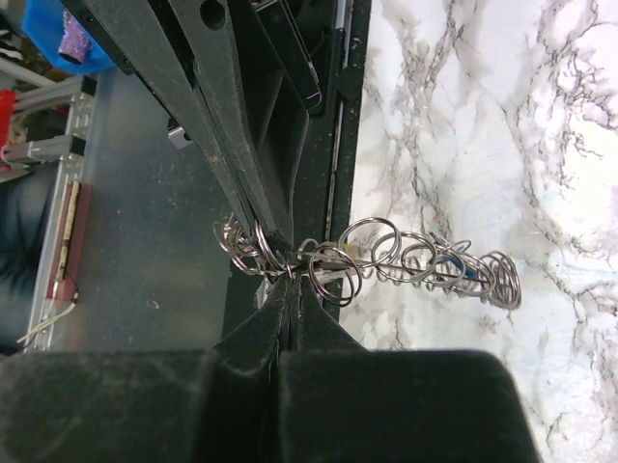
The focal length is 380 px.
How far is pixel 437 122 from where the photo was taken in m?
0.37

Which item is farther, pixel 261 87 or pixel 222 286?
pixel 222 286

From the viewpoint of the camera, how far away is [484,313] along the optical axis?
32.6cm

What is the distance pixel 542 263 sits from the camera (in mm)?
311

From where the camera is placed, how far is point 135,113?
2.049 ft

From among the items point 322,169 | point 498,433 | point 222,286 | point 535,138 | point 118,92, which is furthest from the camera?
point 118,92

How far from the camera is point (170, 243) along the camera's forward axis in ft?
1.75

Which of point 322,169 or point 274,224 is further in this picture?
point 322,169

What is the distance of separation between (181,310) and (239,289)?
0.339 ft

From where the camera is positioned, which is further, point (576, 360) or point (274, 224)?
point (576, 360)

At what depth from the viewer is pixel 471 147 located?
0.35m

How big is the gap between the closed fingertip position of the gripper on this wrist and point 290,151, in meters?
0.06

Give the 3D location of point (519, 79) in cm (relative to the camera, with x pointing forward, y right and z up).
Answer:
(34.2, 18.9, 14.1)

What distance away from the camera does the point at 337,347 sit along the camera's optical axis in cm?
8.0

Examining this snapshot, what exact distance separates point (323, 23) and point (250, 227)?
1.326ft

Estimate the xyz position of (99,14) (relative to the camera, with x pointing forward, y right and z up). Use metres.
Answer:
(0.123, -0.070, 0.072)

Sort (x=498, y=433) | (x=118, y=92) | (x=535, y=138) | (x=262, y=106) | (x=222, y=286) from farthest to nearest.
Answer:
(x=118, y=92)
(x=222, y=286)
(x=535, y=138)
(x=262, y=106)
(x=498, y=433)

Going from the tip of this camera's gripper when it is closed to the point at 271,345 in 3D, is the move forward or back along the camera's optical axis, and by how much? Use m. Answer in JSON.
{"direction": "back", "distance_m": 0.067}

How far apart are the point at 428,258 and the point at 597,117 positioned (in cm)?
18.0

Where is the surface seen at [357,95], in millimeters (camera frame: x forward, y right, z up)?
(427, 52, 155)

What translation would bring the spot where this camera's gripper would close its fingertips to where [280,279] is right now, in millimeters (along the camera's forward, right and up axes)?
(-11, -5, 3)

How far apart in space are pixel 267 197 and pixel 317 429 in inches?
4.11

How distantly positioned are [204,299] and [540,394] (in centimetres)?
37.4

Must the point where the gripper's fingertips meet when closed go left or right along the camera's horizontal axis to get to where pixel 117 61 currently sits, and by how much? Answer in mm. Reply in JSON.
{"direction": "left", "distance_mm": 73}

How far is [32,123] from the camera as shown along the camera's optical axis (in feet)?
2.61

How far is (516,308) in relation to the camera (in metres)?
0.31

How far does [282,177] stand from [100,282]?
56.0 centimetres
